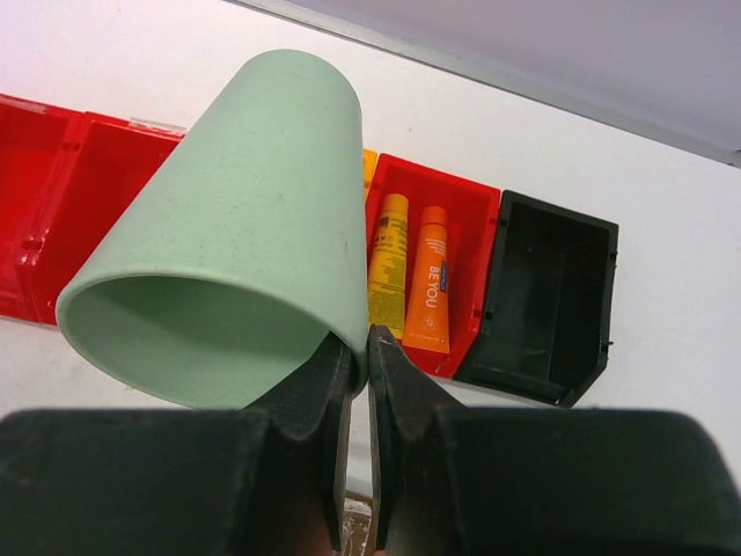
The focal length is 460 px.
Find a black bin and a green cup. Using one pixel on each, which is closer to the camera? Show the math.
Black bin: pixel (541, 346), depth: about 47.5 cm
Green cup: pixel (220, 280), depth: about 10.0 cm
Comparison: 10.0 < 47.5
Closer: green cup
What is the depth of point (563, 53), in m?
0.533
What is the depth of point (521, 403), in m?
0.463
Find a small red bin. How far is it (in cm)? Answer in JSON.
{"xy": [469, 202], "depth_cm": 44.5}
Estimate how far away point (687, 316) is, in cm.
51.5
